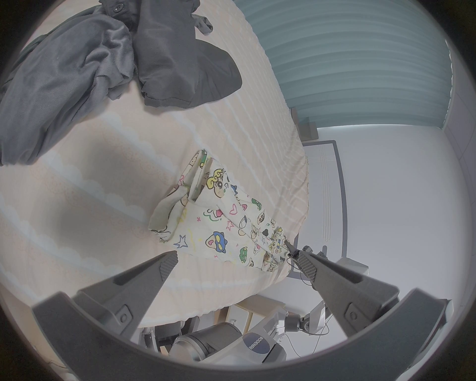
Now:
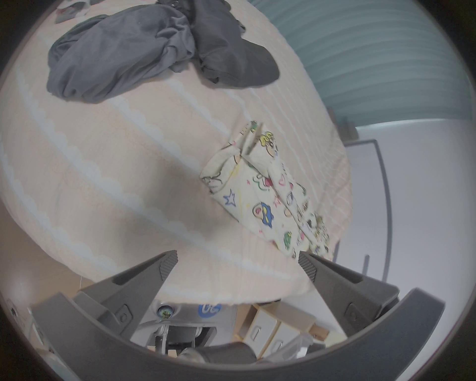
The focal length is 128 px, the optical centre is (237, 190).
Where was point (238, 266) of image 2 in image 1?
[198, 289]
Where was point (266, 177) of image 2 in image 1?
[217, 209]
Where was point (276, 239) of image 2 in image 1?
[230, 260]
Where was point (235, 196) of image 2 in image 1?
[186, 237]
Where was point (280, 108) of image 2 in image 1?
[238, 121]
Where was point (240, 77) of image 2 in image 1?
[190, 98]
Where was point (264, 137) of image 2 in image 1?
[213, 178]
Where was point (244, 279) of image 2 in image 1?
[206, 297]
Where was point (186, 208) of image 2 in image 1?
[142, 257]
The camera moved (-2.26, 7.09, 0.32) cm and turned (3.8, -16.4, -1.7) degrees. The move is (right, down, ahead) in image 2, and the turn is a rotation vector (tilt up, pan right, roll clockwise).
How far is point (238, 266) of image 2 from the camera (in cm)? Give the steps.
Same point in image 1: (198, 289)
Lens distortion: too large to triangulate
Depth ~ 19.7 cm
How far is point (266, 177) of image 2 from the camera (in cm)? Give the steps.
Same point in image 1: (217, 209)
Lens distortion: small
Corrected for the turn = (217, 209) rotated by (-3.8, 16.4, 1.7) degrees = (253, 218)
Disparity in y = 218 - 177 = 41 px
Pixels from centre = 218 - 190 = 28 px
Depth = (focal length * move down - pixels from centre * move ahead) / disparity = (128 * 7.09 - 28 * 0.32) / 41 = (907.52 - 8.96) / 41 = 898.56 / 41 = 21.9 cm
